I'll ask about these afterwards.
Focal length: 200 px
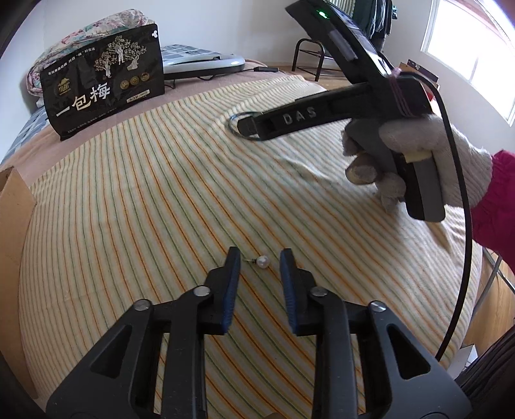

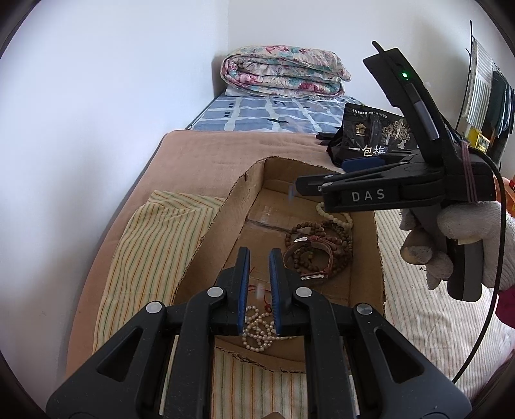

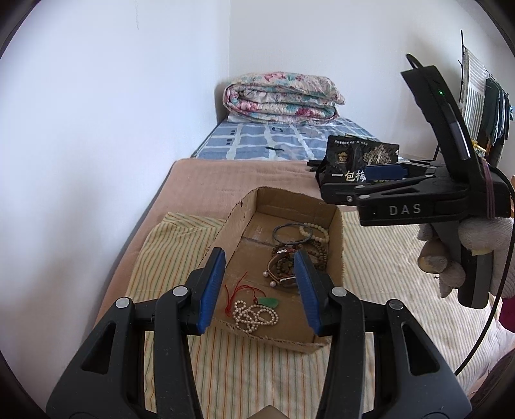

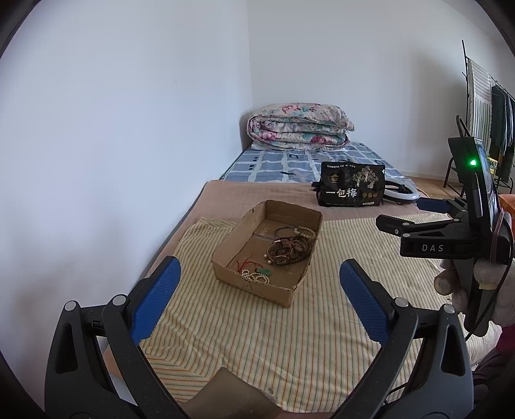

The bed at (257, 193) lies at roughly 731mm from the camera.
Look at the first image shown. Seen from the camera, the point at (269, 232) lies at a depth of 149mm.
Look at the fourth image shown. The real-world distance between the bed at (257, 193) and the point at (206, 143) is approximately 297mm.
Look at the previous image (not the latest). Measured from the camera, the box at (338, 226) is 315mm away.
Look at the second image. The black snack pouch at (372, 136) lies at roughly 377mm from the camera.
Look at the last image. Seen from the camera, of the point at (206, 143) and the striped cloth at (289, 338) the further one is the point at (206, 143).
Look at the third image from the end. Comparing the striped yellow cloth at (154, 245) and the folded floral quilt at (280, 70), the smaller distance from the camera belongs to the striped yellow cloth.
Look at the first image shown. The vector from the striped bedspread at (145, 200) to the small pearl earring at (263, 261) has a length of 112mm.
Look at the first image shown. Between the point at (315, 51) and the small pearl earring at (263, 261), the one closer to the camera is the small pearl earring at (263, 261).
